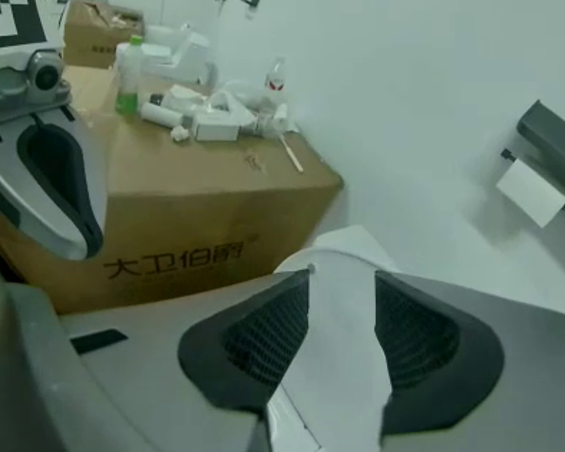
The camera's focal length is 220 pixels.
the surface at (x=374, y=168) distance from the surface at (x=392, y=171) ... 52 millimetres
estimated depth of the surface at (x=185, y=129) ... 466 millimetres
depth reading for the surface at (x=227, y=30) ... 1293 millimetres
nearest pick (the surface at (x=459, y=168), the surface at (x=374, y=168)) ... The surface at (x=459, y=168)
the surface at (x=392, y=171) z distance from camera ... 455 millimetres
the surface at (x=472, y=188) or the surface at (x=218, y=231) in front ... The surface at (x=472, y=188)
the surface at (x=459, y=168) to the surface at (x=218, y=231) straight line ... 544 millimetres
